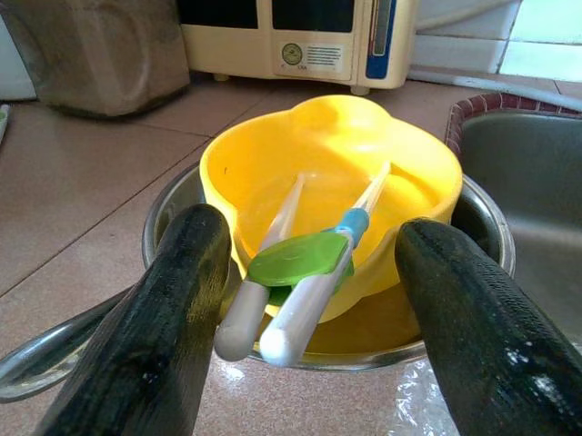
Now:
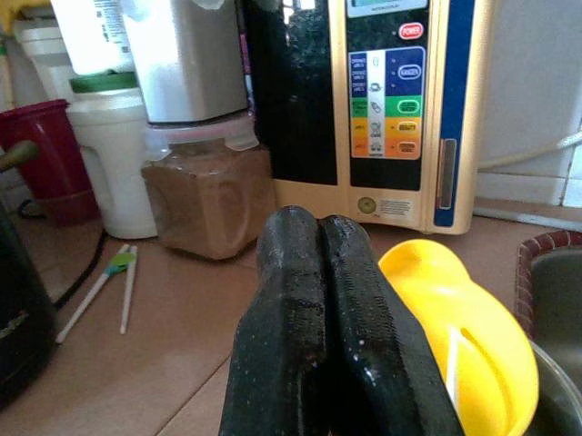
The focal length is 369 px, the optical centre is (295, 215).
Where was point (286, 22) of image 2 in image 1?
out of view
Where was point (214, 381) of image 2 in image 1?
[97, 233]
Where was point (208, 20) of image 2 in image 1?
out of view
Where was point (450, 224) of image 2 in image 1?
[383, 76]
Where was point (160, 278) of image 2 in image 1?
[39, 137]
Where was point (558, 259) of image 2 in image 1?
[490, 121]
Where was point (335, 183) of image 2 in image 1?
[254, 25]
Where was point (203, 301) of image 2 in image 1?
[92, 158]
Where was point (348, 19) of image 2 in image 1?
out of view
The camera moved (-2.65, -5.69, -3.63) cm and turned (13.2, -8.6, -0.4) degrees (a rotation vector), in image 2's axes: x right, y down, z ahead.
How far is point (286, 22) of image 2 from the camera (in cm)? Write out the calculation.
In image 1: out of view, so can't triangulate
Depth by eye ~ 35.9 cm
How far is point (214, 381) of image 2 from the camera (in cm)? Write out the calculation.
In image 1: (97, 233)
Lens distortion: small
Without the rotation = (97, 233) rotated by (-13.2, 8.6, 0.4) degrees = (157, 316)
Disparity in y = 316 - 381 = -65 px
Pixels from centre = 316 - 215 = 101 px
Depth = (focal length * move down - pixels from centre * move ahead) / disparity = (369 * (-5.69) - 101 * (-3.63)) / (-65) = (-2099.61 - (-366.63)) / (-65) = -1732.98 / (-65) = 26.7 cm
